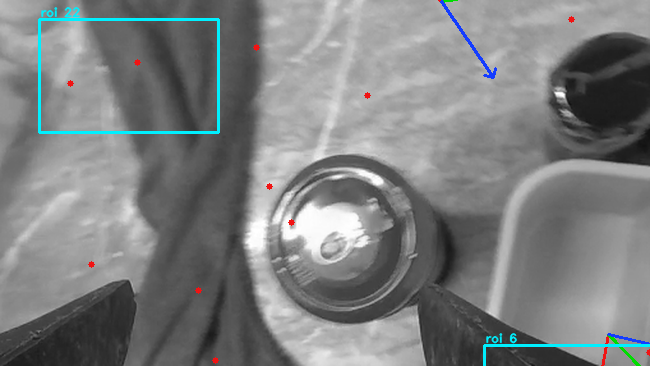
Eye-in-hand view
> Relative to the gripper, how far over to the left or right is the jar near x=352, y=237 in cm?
right 2.8 cm
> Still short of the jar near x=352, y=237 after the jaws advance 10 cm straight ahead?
no
